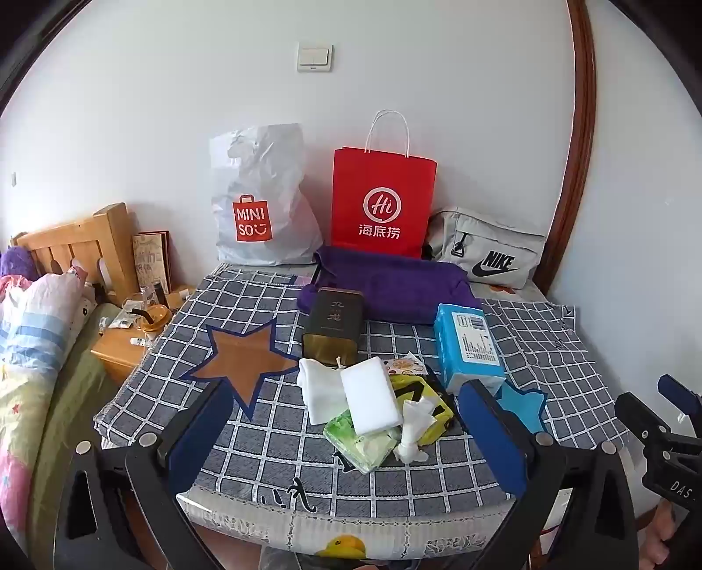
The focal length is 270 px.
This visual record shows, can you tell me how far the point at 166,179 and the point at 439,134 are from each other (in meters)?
0.804

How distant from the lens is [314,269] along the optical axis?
625 millimetres

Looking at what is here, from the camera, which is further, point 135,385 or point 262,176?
point 262,176

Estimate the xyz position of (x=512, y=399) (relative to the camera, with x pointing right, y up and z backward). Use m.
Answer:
(0.266, -0.152, -0.354)

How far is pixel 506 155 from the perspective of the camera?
1.905ft

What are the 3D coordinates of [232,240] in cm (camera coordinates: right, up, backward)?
(-26.1, 14.6, -56.5)

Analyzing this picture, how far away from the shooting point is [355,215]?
0.597 m

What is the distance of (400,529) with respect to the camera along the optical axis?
8.32 inches

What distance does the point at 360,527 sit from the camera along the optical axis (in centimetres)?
21.4

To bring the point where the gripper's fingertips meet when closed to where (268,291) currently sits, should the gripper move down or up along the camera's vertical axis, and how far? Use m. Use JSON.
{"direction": "up", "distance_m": 0.061}

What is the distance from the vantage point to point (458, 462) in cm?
27.8

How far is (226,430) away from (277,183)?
441 millimetres

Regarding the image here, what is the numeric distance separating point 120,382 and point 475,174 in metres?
1.181

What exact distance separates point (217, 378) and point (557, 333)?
715 millimetres

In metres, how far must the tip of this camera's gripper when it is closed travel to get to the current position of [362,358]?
0.292

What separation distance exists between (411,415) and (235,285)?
0.434 metres

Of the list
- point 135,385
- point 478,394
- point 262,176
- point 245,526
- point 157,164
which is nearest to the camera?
point 478,394

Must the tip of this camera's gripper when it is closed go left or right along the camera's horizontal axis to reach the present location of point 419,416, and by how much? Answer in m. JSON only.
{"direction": "right", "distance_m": 0.079}

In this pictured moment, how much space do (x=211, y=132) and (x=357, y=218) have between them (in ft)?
1.594

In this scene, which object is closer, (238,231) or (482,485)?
(482,485)

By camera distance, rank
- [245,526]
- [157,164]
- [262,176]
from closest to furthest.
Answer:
1. [245,526]
2. [262,176]
3. [157,164]

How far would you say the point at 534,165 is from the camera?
583 mm

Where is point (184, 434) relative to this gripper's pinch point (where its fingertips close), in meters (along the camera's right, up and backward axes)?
(-0.051, -0.006, 0.064)

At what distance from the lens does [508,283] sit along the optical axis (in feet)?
2.093

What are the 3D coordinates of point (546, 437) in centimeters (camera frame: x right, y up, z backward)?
(6.4, -4.3, -6.1)

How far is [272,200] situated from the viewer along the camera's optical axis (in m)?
0.491

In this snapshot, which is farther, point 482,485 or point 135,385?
point 135,385
